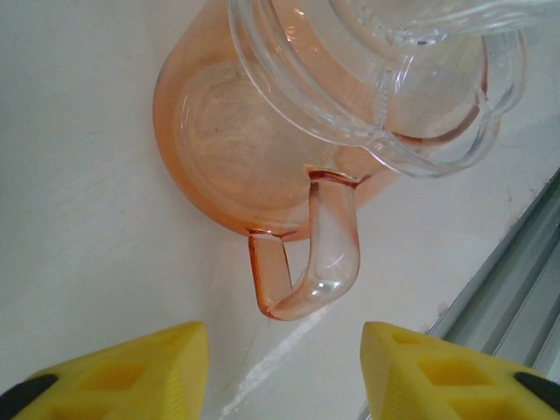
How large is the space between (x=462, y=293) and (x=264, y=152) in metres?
0.14

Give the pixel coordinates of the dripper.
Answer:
(385,79)

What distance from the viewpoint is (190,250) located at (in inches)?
5.56

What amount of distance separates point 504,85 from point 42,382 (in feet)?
1.06

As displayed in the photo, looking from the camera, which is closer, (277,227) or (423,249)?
(277,227)

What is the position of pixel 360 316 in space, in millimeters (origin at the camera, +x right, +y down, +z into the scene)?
(39, 52, 168)

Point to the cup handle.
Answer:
(314, 254)

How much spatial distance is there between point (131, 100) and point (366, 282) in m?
0.14

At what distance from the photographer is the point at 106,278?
12.7cm

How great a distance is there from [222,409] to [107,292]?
6.3 centimetres

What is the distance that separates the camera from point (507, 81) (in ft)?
0.88

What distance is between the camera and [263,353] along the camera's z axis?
145 mm

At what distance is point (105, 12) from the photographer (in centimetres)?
14.7

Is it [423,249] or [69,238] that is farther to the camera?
[423,249]

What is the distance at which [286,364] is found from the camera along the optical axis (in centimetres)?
14.8

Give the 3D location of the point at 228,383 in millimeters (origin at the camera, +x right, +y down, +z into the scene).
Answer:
(-21, 70, 137)

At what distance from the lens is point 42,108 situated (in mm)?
130

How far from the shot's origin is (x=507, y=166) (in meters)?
0.24

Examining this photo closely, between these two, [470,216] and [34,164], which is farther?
[470,216]
